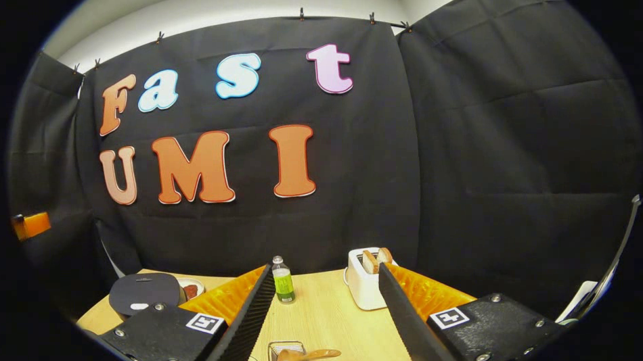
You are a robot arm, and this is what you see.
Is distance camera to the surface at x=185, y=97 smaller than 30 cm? no
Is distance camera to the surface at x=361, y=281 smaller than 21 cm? no
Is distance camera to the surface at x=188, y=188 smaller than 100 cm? yes
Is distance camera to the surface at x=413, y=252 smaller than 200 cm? yes
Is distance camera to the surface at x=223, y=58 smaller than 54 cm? no
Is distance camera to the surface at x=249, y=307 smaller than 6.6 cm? no
